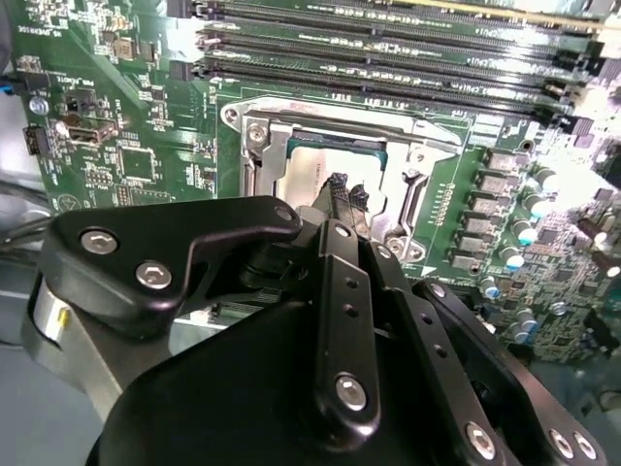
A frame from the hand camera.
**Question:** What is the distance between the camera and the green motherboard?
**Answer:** 16.3 cm.

